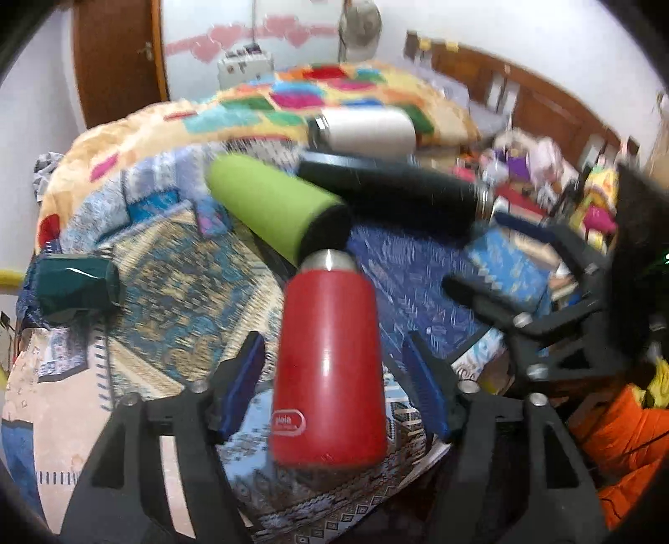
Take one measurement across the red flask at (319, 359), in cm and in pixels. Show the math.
Physical span ≈ 5.0 cm
Endpoints: (277, 359), (381, 359)
Apparent span = 381 - 277 = 104 px
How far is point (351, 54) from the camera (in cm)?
155.0
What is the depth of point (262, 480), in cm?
11.5
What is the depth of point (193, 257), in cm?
22.9
